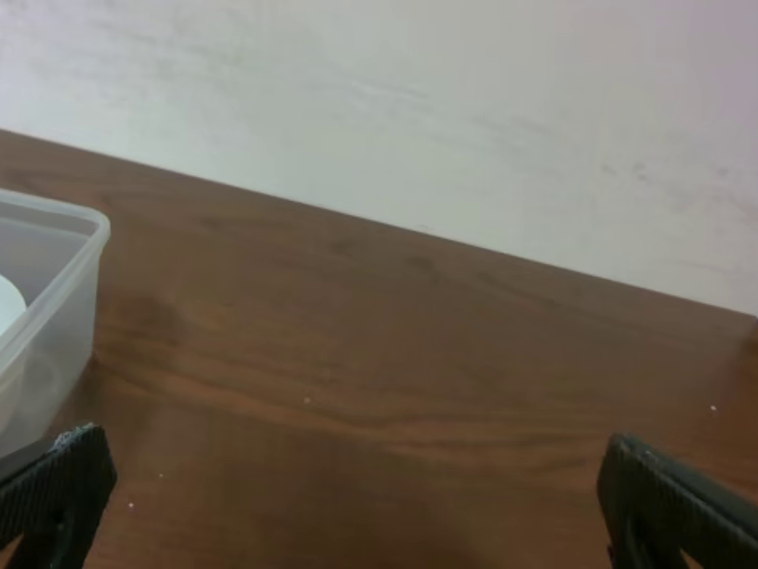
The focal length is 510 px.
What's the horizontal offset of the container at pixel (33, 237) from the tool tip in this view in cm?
Left: 17.5cm.

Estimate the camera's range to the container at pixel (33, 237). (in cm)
~28.1cm.

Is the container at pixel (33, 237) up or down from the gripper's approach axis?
Down.

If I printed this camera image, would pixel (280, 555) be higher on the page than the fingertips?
No.

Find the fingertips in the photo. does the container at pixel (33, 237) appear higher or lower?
Higher.

